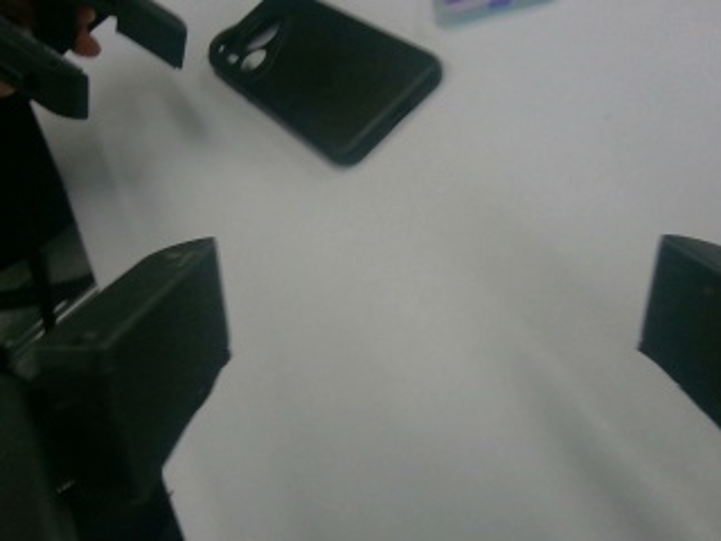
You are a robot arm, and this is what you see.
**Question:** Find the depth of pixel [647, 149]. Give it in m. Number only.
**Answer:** 0.191

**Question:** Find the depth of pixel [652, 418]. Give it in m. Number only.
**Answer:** 0.149

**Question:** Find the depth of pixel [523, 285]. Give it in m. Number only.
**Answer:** 0.186

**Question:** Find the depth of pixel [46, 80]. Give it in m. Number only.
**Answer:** 0.208

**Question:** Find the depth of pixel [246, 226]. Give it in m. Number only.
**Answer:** 0.262

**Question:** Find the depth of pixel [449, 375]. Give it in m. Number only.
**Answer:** 0.183

